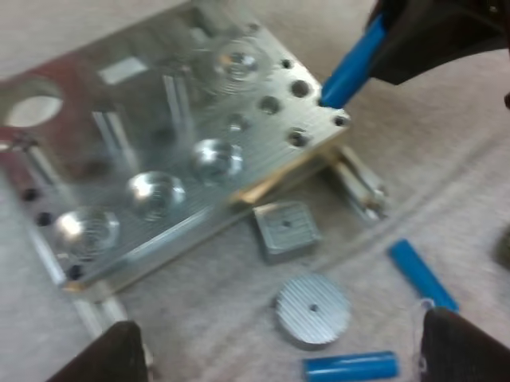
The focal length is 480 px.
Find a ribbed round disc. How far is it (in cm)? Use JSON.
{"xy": [312, 306], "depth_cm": 34.2}
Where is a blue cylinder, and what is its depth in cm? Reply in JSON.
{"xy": [406, 258], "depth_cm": 37.9}
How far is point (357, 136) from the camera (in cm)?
44.5
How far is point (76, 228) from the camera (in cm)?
33.0
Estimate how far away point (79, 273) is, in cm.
31.5
